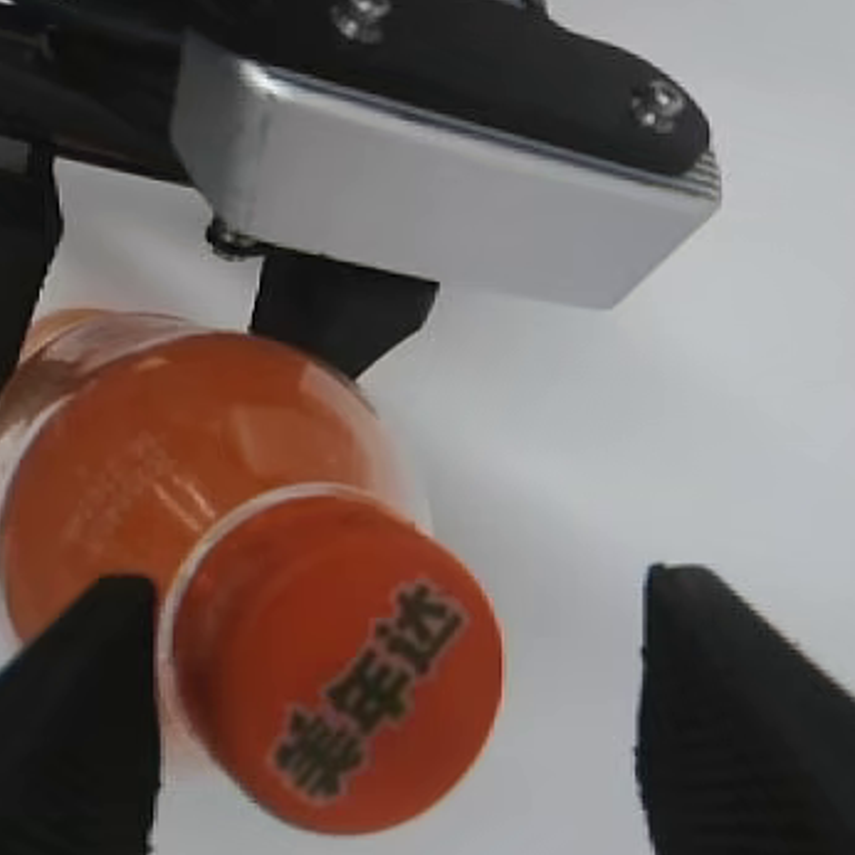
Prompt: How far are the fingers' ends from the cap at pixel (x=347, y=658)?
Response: About 0.5in.

